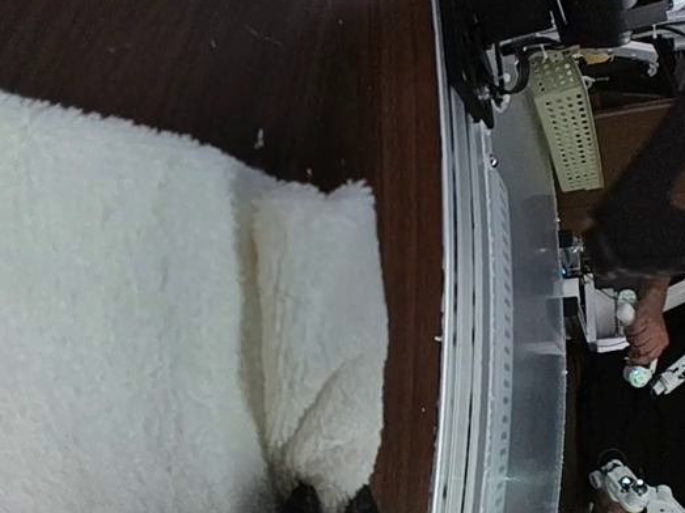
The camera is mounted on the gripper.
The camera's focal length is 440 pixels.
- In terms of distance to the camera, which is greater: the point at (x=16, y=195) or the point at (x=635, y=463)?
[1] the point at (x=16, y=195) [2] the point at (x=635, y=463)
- 2
